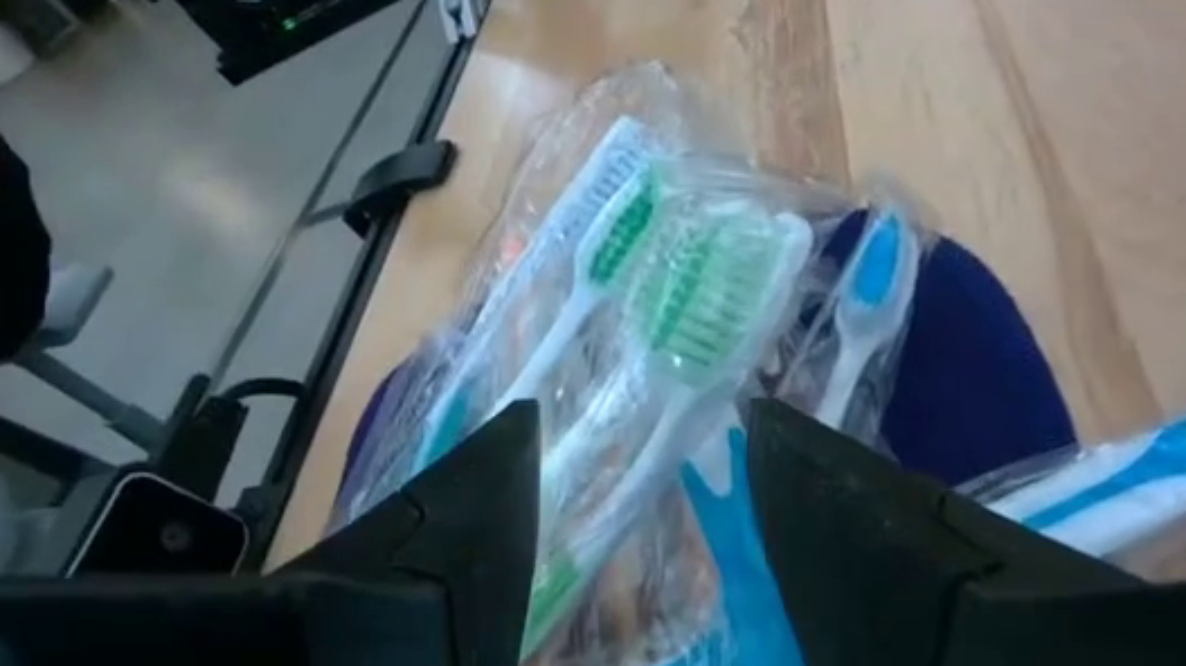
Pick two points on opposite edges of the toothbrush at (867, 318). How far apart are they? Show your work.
Actual span ~ 1.4 cm
Opposite edges: (835, 312), (901, 325)
Apparent span = sqrt((901 - 835)**2 + (325 - 312)**2) = 67 px
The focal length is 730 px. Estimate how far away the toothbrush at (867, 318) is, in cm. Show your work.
Distance from the camera = focal length * actual span / apparent span = 730 * 1.4 / 67 = 15.3 cm
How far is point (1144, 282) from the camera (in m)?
0.146
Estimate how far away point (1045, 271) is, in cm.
15.8
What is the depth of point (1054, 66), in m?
0.192
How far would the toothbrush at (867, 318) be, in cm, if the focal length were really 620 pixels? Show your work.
Distance from the camera = focal length * actual span / apparent span = 620 * 1.4 / 67 = 13.0 cm
